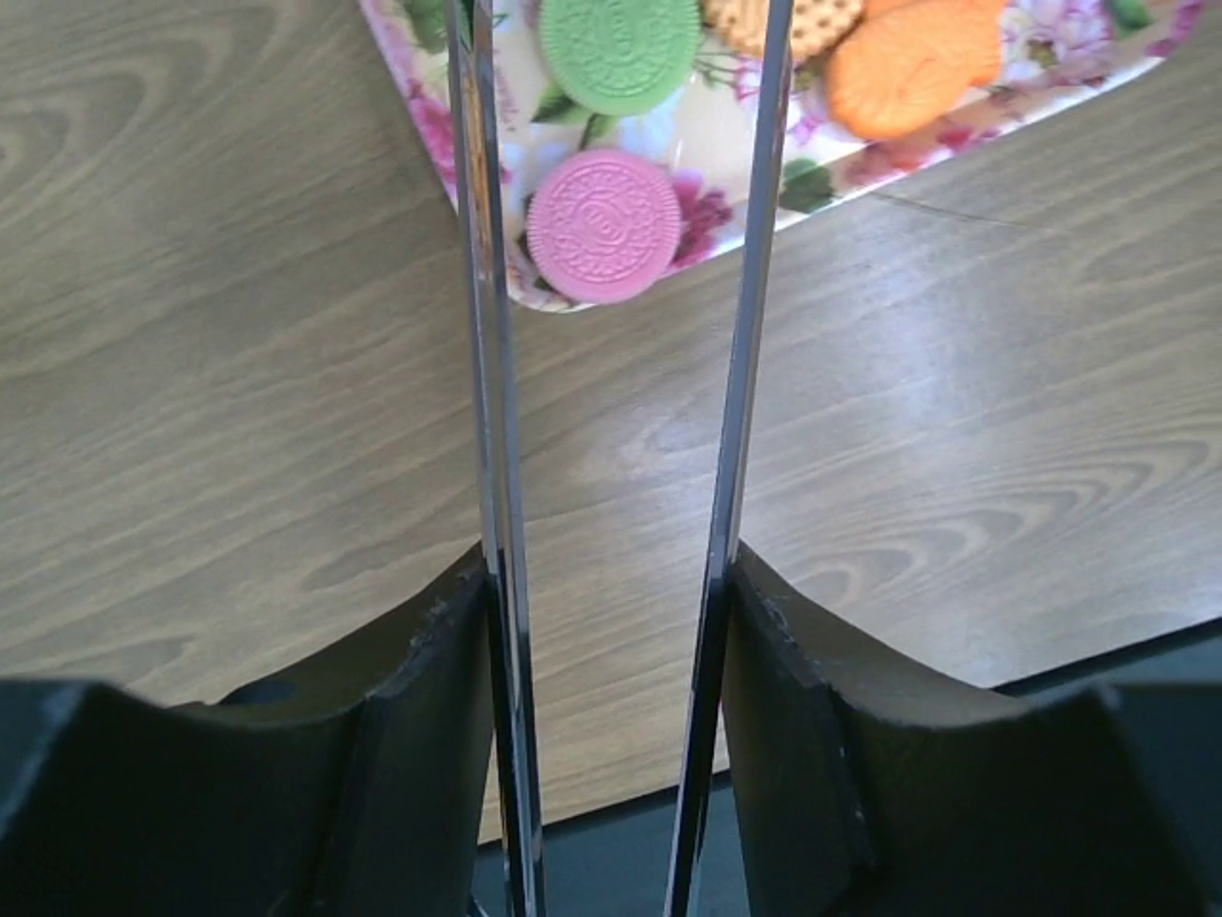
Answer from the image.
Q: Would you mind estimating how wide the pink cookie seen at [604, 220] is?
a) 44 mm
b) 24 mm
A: a)
